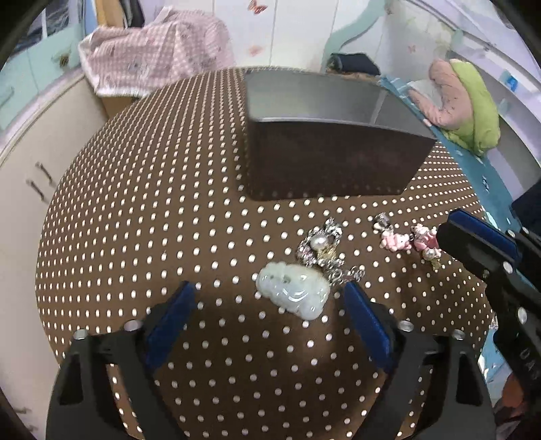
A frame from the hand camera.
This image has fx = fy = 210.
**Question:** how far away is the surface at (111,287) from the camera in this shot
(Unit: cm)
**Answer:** Approx. 11.3 centimetres

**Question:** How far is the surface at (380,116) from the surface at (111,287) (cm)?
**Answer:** Approx. 22.5 centimetres

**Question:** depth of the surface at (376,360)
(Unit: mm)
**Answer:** Approx. 62 millimetres

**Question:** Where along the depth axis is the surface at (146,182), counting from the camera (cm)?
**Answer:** Approx. 16.3 centimetres

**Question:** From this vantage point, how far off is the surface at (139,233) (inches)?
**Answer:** Approx. 5.5 inches

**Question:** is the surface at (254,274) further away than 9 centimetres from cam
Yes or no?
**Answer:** Yes

